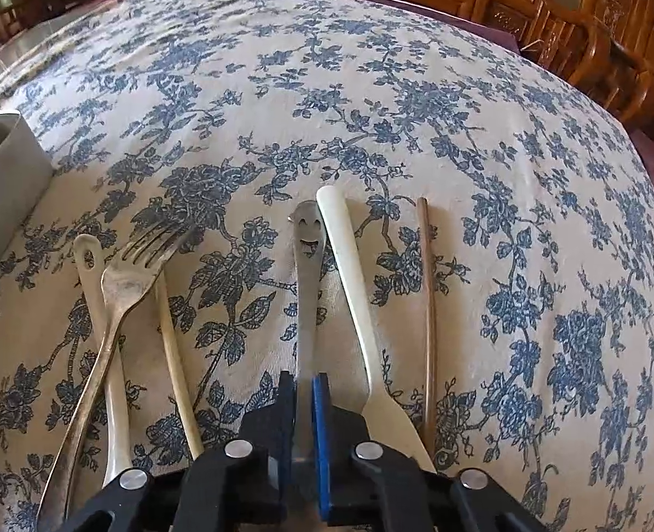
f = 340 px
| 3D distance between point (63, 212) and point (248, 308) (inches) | 5.5 |
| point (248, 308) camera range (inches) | 5.5 |
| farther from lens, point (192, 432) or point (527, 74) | point (527, 74) |
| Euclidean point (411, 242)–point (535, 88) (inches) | 13.3 |
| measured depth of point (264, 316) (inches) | 5.5 |
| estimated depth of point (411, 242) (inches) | 6.6 |
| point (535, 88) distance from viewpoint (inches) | 12.4 |
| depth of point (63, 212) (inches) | 6.2 |
